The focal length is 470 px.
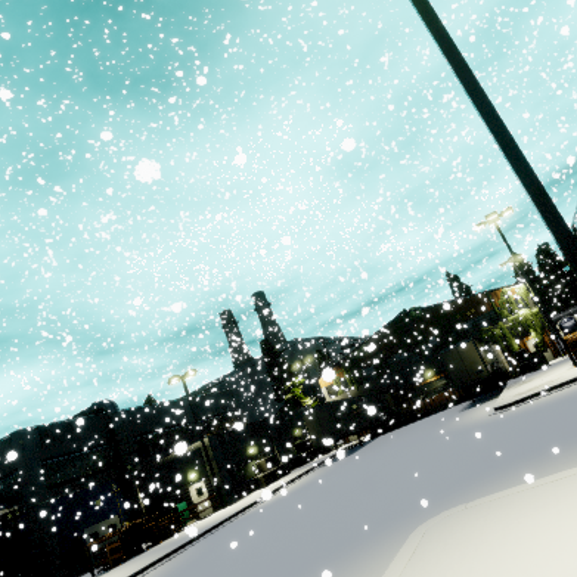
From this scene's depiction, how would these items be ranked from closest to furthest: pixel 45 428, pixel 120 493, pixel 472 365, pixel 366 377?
1. pixel 472 365
2. pixel 45 428
3. pixel 120 493
4. pixel 366 377

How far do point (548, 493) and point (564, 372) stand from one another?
20903 millimetres

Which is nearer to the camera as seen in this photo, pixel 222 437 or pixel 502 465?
pixel 502 465

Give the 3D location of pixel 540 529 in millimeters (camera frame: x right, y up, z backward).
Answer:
(3715, -3527, -6764)

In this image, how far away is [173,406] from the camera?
45597 mm

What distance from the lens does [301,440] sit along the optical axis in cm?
4604

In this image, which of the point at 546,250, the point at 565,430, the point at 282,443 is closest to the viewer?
the point at 565,430

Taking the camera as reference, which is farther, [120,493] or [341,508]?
[120,493]

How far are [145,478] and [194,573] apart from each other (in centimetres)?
2326

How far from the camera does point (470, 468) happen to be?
13.9 m

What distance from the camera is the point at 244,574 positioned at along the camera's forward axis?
13.3m

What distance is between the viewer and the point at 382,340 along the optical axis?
50.7 metres

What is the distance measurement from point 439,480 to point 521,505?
21.3 feet

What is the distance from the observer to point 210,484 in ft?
115

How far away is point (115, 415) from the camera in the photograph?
38419mm

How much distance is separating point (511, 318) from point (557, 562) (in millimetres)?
42946

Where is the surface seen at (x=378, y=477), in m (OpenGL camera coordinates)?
(3.85, -7.93, -19.74)

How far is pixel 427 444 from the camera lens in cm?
2310

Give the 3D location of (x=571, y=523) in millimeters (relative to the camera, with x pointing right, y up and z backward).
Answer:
(4014, -3314, -6487)

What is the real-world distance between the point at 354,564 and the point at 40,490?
1151 inches

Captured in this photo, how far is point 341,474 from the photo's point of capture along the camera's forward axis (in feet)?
86.3

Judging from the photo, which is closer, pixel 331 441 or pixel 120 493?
pixel 331 441

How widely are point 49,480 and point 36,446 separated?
2.47m
